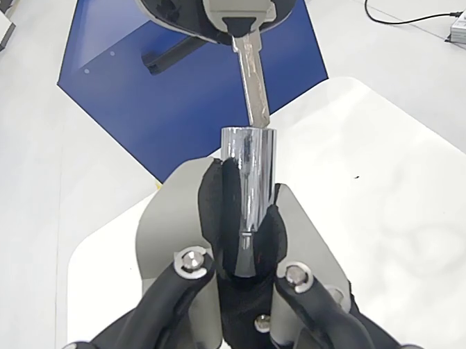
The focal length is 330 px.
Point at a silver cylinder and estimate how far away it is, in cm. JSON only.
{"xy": [248, 146], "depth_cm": 11.2}
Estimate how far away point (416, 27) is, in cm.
148.8
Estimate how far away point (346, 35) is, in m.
1.679
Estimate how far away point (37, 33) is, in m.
4.678
